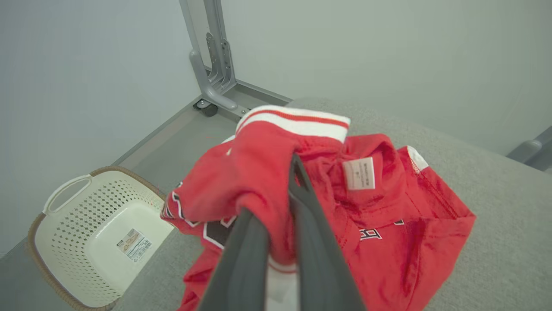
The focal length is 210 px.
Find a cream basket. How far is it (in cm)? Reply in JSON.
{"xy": [64, 242], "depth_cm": 47.2}
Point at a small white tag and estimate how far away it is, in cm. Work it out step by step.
Location: (359, 172)
Opposite edges: (357, 159), (362, 189)
Apparent size = sqrt((362 - 357)^2 + (189 - 159)^2) = 30 px
Real size ≈ 2.9 cm
Distance from the camera = focal length * real size / apparent size = 210 * 2.9 / 30 = 20.3 cm
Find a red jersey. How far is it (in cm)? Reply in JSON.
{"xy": [387, 224], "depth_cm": 20.4}
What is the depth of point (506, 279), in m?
0.186
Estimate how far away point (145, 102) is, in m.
0.632
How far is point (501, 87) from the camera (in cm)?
45.5
